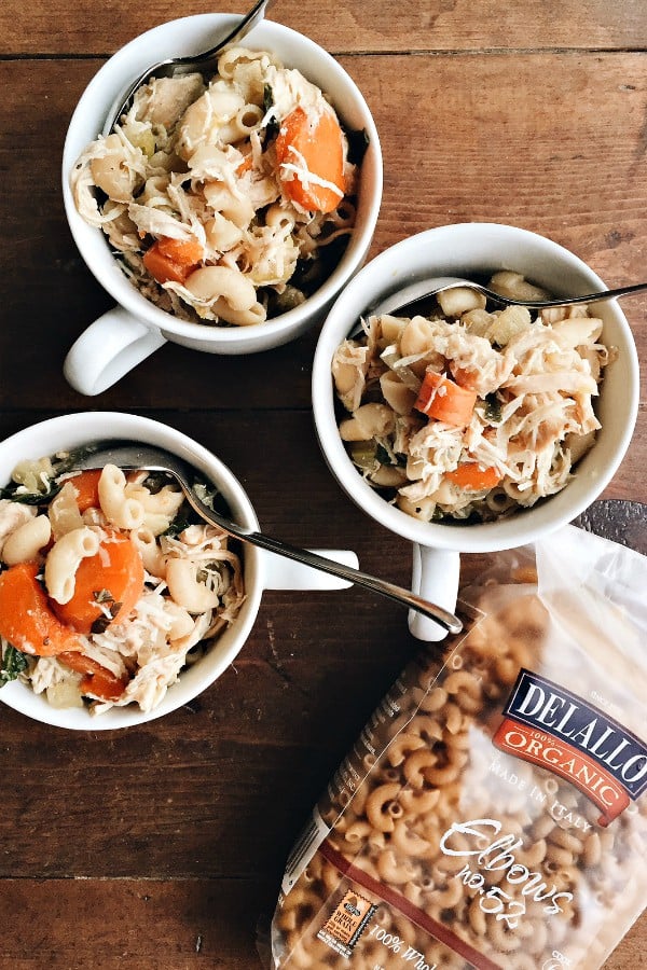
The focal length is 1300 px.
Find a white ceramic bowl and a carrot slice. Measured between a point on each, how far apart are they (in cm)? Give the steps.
White ceramic bowl: pixel (481, 262), depth ≈ 48.3 cm
Carrot slice: pixel (312, 158), depth ≈ 46.4 cm
Gap in the image plane ≈ 7.1 cm
Depth gap = 48.3 − 46.4 = 1.9 cm
Total distance = √(gap in the image plane² + depth gap²) = √(7.1² + 1.9²) = 7.3 cm
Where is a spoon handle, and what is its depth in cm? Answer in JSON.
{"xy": [329, 566], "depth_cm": 46.3}
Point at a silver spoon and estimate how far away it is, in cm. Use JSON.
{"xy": [238, 531], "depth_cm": 47.7}
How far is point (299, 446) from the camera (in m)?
0.544
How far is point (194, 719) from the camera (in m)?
0.545
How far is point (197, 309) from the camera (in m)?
0.470
